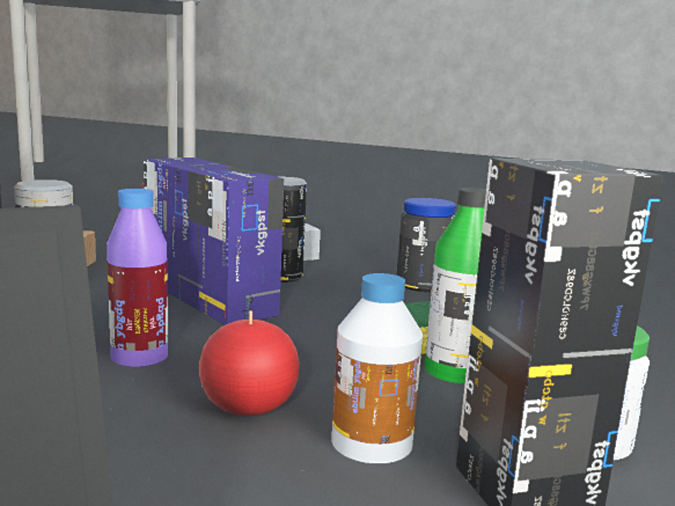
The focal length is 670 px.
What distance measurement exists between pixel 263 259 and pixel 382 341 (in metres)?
0.302

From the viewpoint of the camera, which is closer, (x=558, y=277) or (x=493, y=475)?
(x=558, y=277)

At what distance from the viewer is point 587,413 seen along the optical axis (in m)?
0.401

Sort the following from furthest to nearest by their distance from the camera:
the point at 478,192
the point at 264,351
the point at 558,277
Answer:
the point at 478,192
the point at 264,351
the point at 558,277

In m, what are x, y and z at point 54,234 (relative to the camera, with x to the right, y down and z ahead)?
(-0.097, -0.006, 0.231)

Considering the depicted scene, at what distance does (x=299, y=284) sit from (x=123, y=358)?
318 mm

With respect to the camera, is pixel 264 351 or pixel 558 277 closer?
pixel 558 277

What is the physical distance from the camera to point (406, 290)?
2.906 feet

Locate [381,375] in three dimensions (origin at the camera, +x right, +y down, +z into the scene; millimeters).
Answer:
(30, 83, 456)

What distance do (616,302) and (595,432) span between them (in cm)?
8.2

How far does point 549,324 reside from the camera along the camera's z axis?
1.236ft

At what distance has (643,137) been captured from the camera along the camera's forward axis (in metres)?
2.601

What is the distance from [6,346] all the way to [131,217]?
0.377 m

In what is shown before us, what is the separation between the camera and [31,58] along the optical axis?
1.858m

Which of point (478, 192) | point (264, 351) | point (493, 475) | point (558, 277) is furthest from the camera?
point (478, 192)

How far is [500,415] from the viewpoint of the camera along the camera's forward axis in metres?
0.412

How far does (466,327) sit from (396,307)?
0.510 ft

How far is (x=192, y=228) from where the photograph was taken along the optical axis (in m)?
0.750

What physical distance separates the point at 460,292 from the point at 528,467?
214mm

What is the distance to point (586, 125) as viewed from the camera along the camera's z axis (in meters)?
2.680

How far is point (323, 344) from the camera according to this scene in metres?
0.684

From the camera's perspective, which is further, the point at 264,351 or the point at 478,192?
the point at 478,192

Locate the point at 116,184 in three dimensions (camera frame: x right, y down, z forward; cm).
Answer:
(-52.9, -16.3, 160.3)
